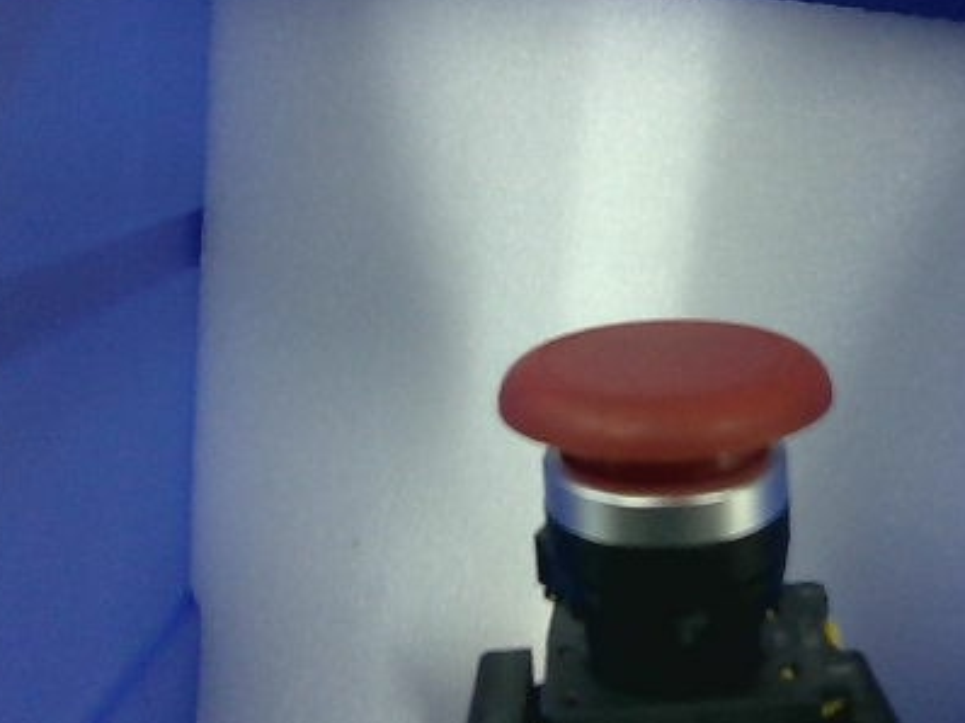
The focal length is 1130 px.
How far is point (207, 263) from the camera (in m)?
0.223
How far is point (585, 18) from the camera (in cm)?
21.4
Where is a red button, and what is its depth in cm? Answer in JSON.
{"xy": [646, 403], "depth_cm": 12.9}
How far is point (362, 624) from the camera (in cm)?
23.9
